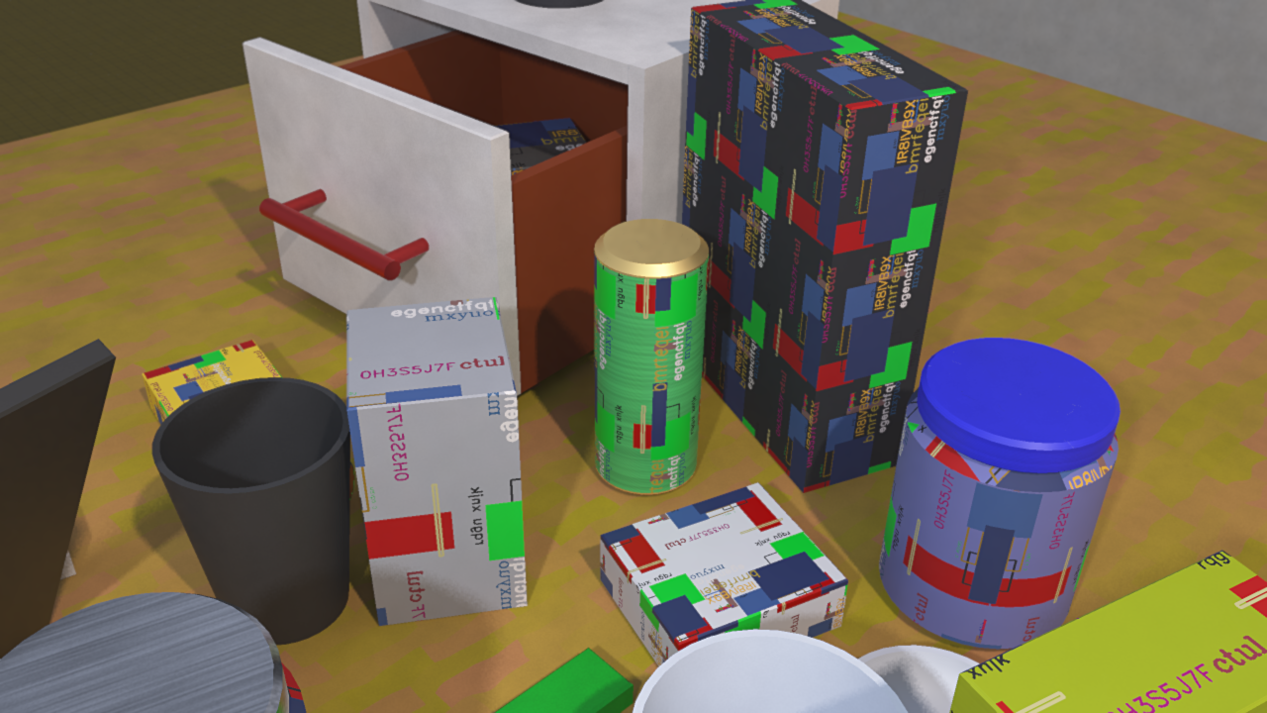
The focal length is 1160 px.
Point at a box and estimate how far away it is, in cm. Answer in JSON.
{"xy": [437, 458], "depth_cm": 47.1}
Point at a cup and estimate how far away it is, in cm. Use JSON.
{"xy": [273, 525], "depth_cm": 45.9}
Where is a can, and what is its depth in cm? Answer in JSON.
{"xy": [648, 354], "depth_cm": 54.0}
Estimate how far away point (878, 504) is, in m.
0.589
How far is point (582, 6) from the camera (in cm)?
68.2
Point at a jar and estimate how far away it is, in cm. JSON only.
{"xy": [998, 490], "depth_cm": 45.7}
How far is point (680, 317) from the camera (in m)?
0.533
